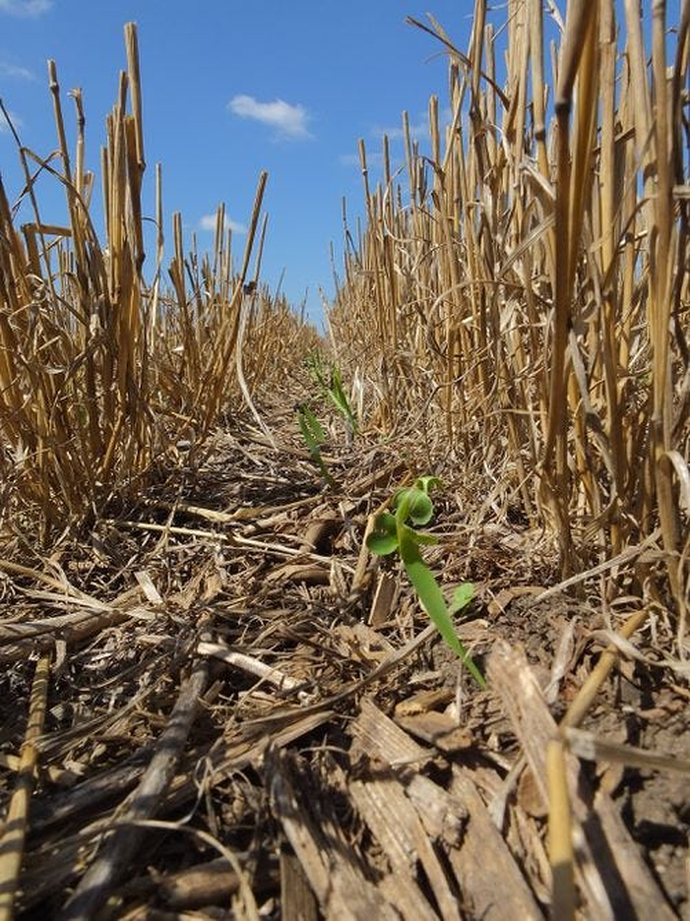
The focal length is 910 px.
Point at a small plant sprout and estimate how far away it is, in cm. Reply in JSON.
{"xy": [416, 565], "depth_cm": 28.6}
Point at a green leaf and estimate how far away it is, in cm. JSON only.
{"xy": [435, 604], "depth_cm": 27.8}
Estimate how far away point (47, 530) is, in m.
0.418
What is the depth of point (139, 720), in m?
0.291
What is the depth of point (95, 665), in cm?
33.0
